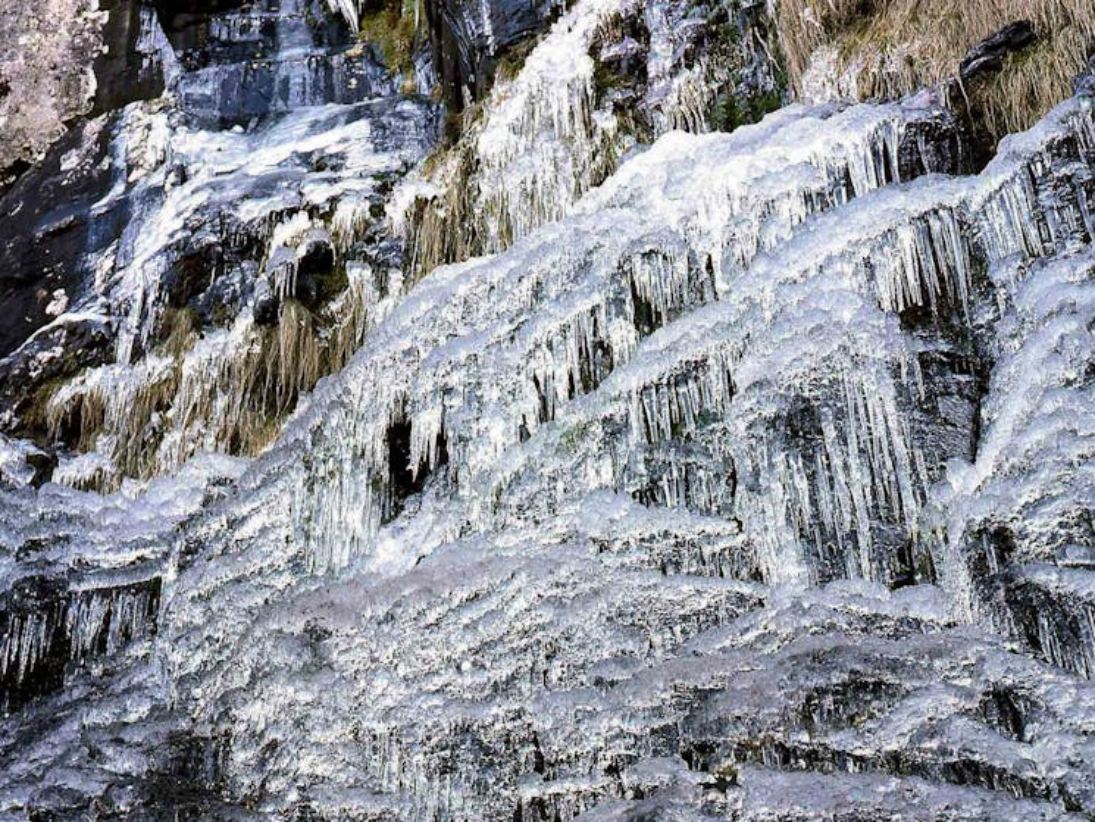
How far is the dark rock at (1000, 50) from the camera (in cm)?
496.5
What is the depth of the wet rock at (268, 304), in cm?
669.5
